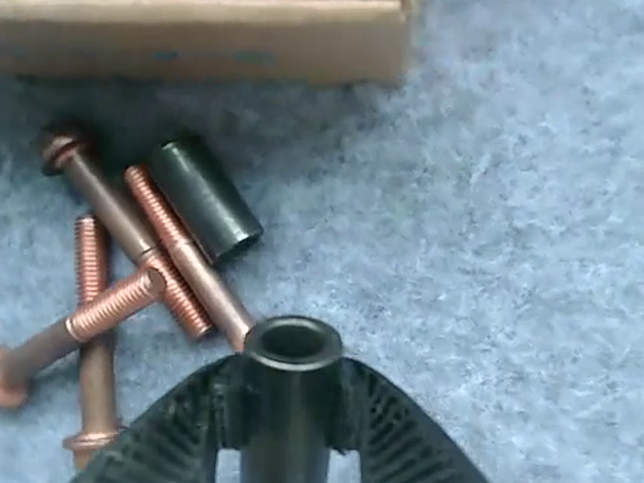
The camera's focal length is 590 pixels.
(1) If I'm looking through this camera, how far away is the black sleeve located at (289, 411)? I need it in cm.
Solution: About 10.7 cm
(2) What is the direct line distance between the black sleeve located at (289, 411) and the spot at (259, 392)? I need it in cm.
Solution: About 0.6 cm
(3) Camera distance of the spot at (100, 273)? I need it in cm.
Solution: About 17.8 cm
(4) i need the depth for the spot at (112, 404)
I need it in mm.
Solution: About 175 mm
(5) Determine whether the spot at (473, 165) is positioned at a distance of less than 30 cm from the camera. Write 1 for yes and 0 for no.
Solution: 1
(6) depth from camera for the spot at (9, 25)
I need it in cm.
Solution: About 13.5 cm
